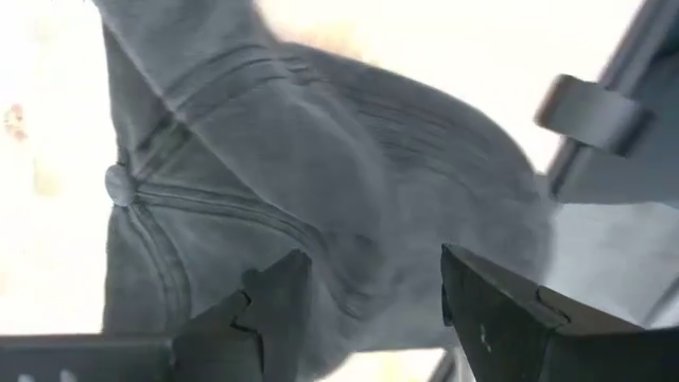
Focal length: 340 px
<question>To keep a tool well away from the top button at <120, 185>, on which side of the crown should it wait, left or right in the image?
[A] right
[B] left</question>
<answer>[A]</answer>
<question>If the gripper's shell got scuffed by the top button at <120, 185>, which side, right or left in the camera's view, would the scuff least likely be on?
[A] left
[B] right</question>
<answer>[B]</answer>
